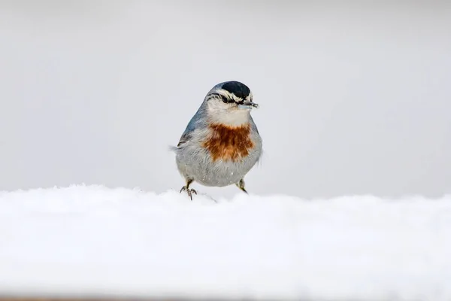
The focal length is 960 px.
Find the true width of the bird near (220, 139). Use a full sentence.
The bird near (220, 139) is roughly 59 millimeters across.
